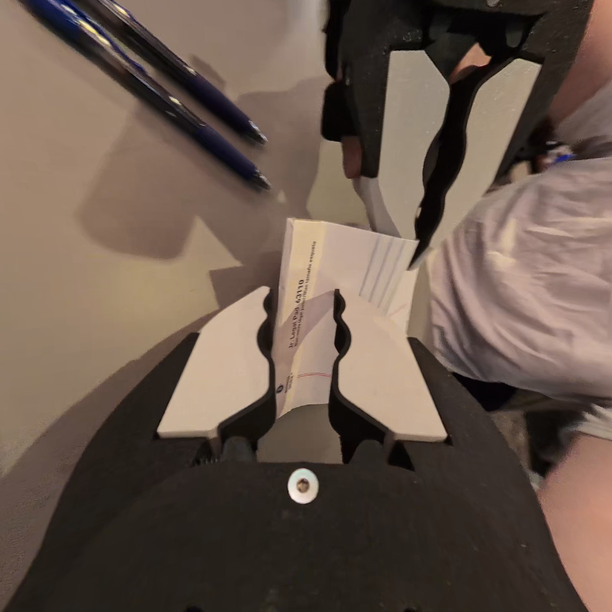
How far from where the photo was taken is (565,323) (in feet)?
1.100

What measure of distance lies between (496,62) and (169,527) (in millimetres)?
177

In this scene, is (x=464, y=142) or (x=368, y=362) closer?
(x=368, y=362)

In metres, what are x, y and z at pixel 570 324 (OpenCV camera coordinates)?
(0.342, 0.024, 0.333)

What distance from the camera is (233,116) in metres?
0.171

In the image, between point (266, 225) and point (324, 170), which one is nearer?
point (266, 225)

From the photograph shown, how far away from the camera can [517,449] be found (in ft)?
10.551

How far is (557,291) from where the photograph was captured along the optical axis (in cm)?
34.7

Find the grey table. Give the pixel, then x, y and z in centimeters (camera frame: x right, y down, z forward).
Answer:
(99,281), at (-9.8, -1.1, 12.2)

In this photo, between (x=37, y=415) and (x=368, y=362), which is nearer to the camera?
(x=368, y=362)

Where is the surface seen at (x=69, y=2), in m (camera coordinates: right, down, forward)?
(-0.110, -0.142, 0.120)

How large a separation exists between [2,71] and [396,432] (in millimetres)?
203

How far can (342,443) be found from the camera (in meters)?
0.216

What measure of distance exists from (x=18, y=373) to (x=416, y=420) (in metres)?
0.147

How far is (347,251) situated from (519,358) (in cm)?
38.5

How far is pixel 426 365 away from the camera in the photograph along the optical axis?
0.083 metres

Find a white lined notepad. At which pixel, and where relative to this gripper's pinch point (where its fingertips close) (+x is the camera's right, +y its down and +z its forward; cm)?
[299,261], offset (-0.2, -1.3, -2.6)

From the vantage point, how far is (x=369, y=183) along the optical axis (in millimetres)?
116

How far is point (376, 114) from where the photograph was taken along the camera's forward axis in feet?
0.327
